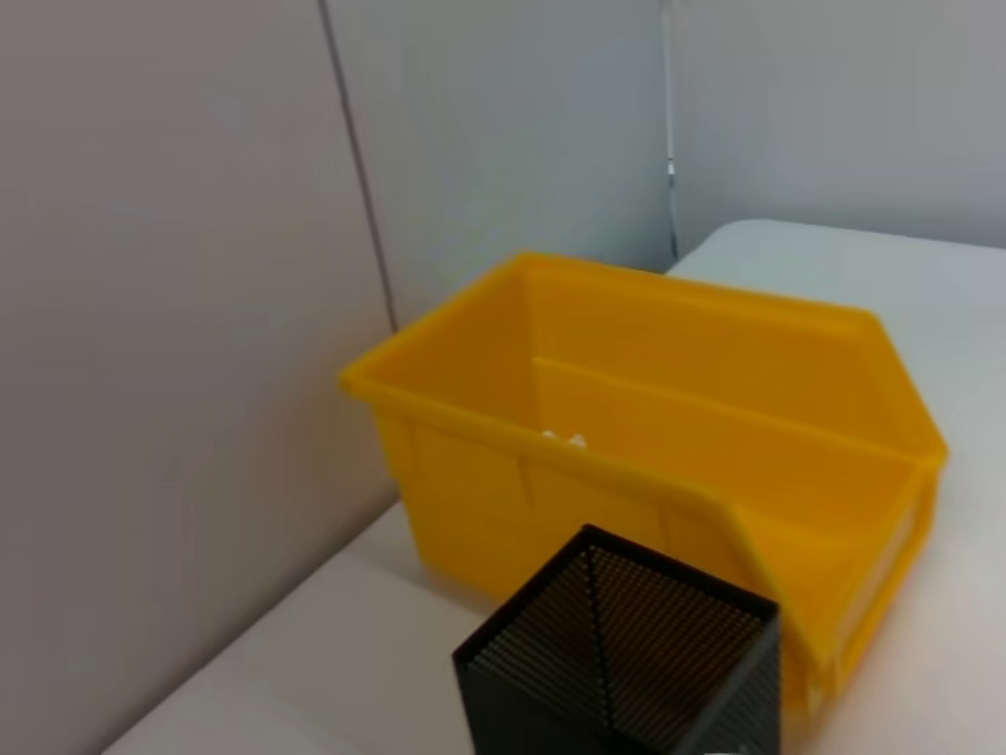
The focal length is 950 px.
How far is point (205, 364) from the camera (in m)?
0.421
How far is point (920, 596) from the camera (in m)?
0.426
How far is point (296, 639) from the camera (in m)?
0.457
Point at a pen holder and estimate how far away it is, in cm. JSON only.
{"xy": [627, 661], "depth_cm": 34.6}
